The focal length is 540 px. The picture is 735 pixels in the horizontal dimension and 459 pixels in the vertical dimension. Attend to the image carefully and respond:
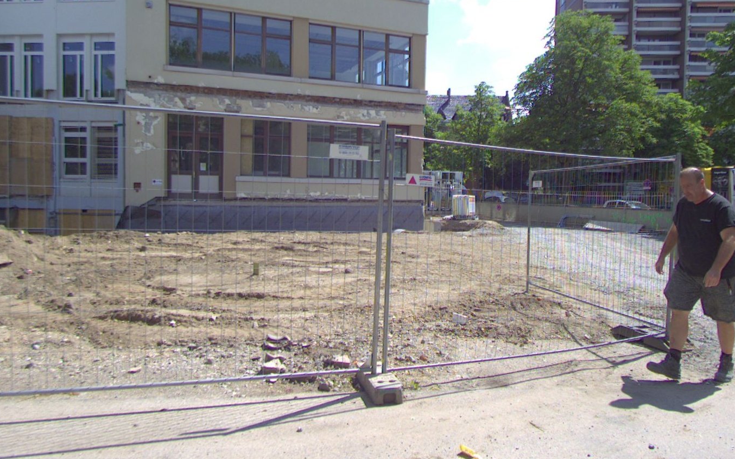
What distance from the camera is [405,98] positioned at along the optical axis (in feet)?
82.6

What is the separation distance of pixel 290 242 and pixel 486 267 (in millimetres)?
5630

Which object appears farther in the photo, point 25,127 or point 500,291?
point 25,127

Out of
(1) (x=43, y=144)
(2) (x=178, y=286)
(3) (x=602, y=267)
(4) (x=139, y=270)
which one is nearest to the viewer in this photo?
(2) (x=178, y=286)

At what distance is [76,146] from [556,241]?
3542 cm

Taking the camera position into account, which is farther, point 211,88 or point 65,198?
point 65,198

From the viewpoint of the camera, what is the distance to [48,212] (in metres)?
27.2

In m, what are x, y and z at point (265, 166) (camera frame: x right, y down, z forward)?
(-5.51, -3.25, 28.87)

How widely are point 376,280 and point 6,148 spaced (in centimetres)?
2639

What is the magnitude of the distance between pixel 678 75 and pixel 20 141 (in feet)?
222

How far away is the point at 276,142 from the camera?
91.2 ft

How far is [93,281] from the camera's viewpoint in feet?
26.9

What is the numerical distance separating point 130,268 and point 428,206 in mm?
20671

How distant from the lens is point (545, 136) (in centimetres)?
3194

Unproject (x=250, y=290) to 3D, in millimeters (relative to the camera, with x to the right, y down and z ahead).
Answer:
(-1638, 825, 7596)

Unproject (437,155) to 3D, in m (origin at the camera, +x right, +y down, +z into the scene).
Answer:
(5.63, -5.70, 43.26)

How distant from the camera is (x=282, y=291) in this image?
25.8 ft

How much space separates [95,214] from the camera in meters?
27.0

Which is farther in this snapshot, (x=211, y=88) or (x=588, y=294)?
(x=211, y=88)

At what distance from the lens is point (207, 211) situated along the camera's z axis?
72.8ft

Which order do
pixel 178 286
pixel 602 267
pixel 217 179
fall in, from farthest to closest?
1. pixel 217 179
2. pixel 602 267
3. pixel 178 286

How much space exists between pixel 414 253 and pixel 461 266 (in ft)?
7.38

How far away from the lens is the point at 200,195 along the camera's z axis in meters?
22.3
